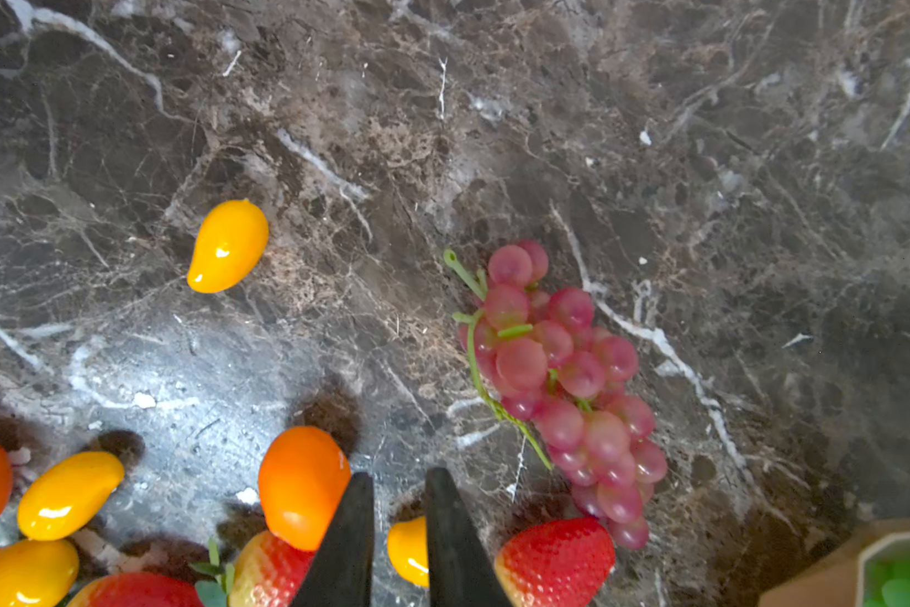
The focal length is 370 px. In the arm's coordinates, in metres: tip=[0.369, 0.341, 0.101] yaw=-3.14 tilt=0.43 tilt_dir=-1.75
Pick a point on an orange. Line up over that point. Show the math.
Orange: at (303, 480)
Spot straight below the gripper: (381, 381)
Offset right in the picture ≈ -0.031 m
Offset up in the picture ≈ -0.025 m
Picture right, in the arm's axes = (cos(yaw), sin(yaw)) = (cos(-3.14), sin(-3.14)) = (-1.000, -0.002)
Picture up, in the arm's axes = (-sin(yaw), cos(yaw)) = (0.002, -1.000)
Move = offset right × picture right + offset up × picture up = -0.031 × (-1.000, -0.002) + (-0.025) × (0.002, -1.000) = (0.031, 0.025) m
Goal = tip + move = (0.369, 0.341) + (0.031, 0.025) = (0.400, 0.366) m
Distance to move = √(0.031² + 0.025²) = 0.040 m
Already lined up (within 0.02 m)? 0.040 ≥ 0.02, so no
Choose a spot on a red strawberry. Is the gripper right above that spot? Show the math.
Red strawberry: at (553, 565)
Spot straight below the gripper: (381, 381)
Offset right in the picture ≈ 0.076 m
Offset up in the picture ≈ -0.073 m
Picture right, in the arm's axes = (cos(yaw), sin(yaw)) = (cos(-3.14), sin(-3.14)) = (-1.000, -0.002)
Picture up, in the arm's axes = (-sin(yaw), cos(yaw)) = (0.002, -1.000)
Move = offset right × picture right + offset up × picture up = 0.076 × (-1.000, -0.002) + (-0.073) × (0.002, -1.000) = (-0.076, 0.073) m
Goal = tip + move = (0.369, 0.341) + (-0.076, 0.073) = (0.293, 0.414) m
Distance to move = √((-0.076)² + 0.073²) = 0.105 m
Lined up (within 0.02 m)? 0.105 ≥ 0.02, so no
